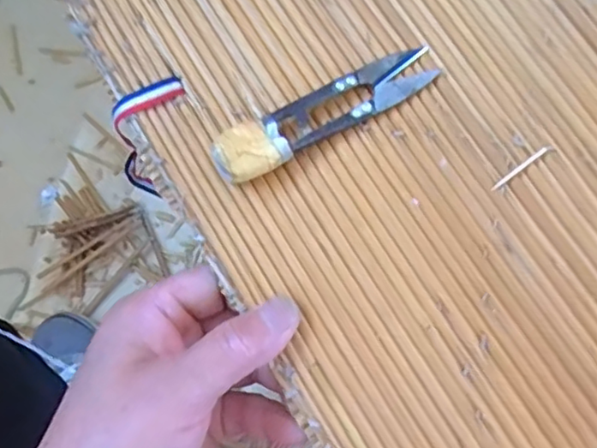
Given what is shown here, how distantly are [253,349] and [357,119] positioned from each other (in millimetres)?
104

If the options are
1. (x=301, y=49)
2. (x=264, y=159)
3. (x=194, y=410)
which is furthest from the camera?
(x=301, y=49)

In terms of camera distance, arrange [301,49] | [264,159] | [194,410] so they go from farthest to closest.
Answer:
[301,49] > [264,159] > [194,410]

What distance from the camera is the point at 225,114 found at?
26.3 cm

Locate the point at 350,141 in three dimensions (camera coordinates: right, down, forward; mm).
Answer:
(22, -35, 260)

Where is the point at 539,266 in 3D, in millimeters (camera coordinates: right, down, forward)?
(96, 17, 246)

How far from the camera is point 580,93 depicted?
26.5 centimetres

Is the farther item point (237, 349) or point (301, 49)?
point (301, 49)

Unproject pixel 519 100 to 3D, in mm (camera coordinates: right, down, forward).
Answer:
(95, -53, 265)

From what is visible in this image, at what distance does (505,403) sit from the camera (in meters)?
0.23

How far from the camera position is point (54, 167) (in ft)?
2.40

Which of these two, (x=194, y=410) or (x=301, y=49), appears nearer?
(x=194, y=410)

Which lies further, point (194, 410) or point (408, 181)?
point (408, 181)

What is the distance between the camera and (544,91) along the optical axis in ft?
0.87

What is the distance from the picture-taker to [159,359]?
0.751 feet

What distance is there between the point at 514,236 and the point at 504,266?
0.043 feet

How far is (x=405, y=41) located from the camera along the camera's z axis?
0.888 feet

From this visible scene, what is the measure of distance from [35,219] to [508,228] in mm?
602

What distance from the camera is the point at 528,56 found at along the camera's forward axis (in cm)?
27.0

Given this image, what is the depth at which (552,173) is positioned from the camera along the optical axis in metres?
0.26

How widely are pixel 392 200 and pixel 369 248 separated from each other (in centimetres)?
2.3

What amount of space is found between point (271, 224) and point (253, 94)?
5.8 centimetres

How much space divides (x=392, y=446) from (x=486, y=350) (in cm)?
5.2
